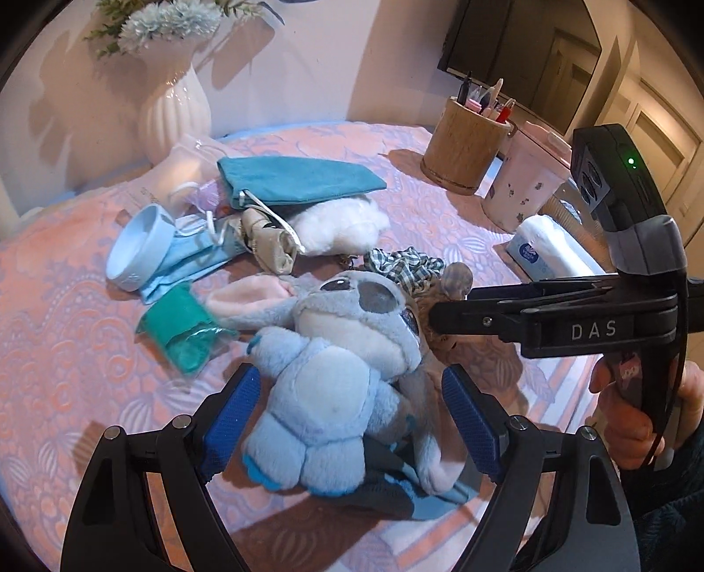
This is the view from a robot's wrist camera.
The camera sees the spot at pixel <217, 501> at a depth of one hundred one millimetres.
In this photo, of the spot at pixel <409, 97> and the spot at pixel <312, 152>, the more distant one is the spot at pixel <409, 97>.
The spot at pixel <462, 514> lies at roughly one hundred eighteen millimetres from the camera.
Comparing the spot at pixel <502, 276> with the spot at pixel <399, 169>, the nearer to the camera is the spot at pixel <502, 276>.
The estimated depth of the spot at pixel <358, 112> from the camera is four hundred thirty-four millimetres.
